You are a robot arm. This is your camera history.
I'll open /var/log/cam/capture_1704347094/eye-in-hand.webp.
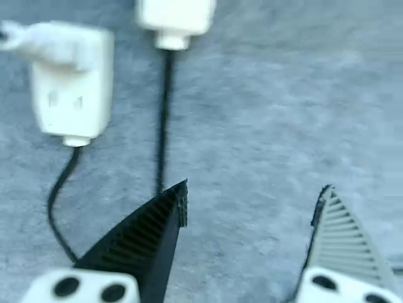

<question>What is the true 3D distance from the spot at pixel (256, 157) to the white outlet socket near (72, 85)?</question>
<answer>9.7cm</answer>
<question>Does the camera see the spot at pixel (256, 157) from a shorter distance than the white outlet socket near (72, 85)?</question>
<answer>no</answer>
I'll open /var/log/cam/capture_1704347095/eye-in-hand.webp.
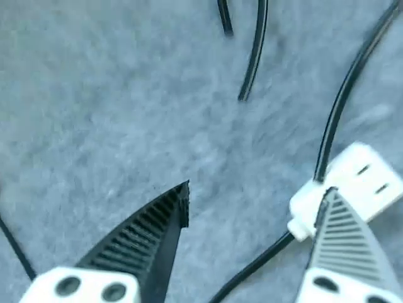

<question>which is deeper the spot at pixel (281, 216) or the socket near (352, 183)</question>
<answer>the spot at pixel (281, 216)</answer>
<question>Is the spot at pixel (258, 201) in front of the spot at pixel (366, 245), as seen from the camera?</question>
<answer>no</answer>
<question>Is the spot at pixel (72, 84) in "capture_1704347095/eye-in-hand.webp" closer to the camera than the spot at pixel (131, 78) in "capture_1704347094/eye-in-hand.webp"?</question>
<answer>no</answer>
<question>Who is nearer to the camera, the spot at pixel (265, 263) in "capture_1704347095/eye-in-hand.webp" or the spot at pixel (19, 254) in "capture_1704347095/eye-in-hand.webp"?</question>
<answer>the spot at pixel (265, 263) in "capture_1704347095/eye-in-hand.webp"</answer>
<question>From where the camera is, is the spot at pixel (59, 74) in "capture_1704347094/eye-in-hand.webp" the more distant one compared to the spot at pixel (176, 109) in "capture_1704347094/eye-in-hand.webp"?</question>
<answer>no</answer>
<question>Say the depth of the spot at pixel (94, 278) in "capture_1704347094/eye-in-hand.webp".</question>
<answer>7.4cm</answer>
